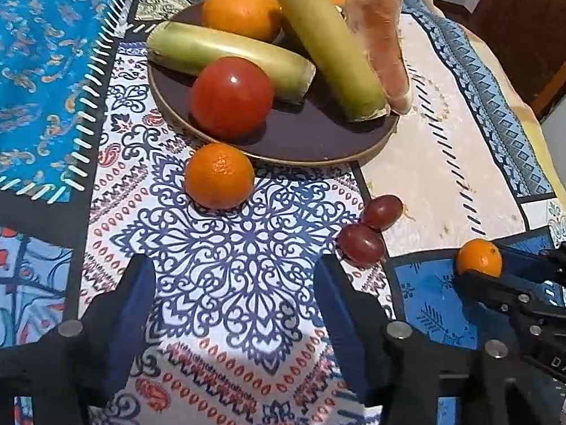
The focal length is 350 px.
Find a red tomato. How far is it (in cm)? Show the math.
Pixel: (233, 92)
Edges: (209, 134), (252, 63)
Apparent size = √((252 - 209)² + (134 - 63)²) = 83 px
Actual size ≈ 4.8 cm
Distance from the camera = focal length · actual size / apparent size = 350 · 4.8 / 83 = 20.2 cm
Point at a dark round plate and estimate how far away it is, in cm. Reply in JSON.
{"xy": [311, 133], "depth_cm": 23.1}
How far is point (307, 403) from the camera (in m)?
0.132
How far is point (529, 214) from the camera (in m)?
0.226
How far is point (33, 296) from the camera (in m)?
0.135
